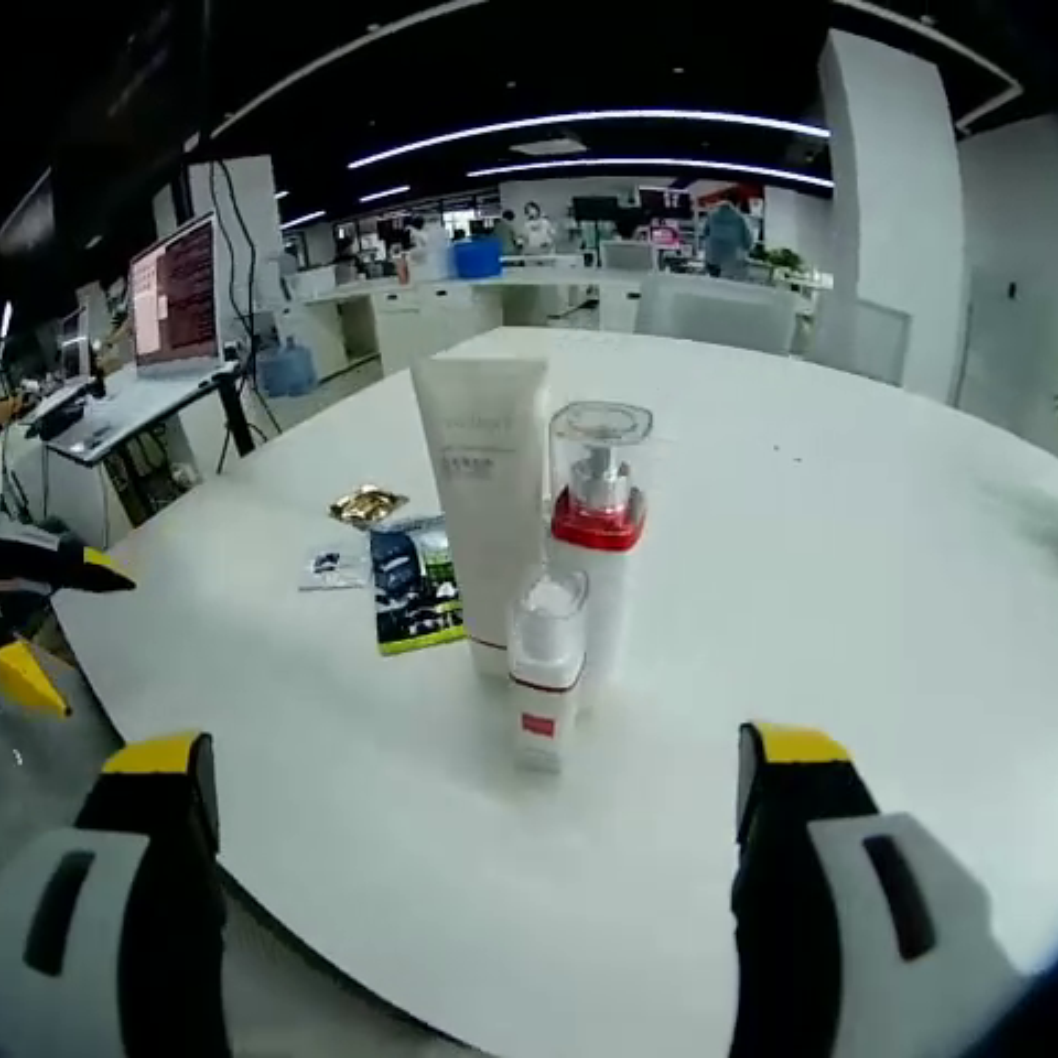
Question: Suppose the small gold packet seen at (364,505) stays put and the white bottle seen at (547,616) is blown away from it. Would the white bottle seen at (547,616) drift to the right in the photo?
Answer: Yes

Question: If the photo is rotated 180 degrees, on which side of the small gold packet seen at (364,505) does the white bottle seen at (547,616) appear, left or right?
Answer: Left

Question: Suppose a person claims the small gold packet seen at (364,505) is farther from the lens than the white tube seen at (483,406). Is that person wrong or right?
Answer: Right

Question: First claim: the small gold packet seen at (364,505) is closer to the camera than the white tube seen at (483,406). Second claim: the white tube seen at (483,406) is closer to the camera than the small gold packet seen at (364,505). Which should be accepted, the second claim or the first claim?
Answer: The second claim

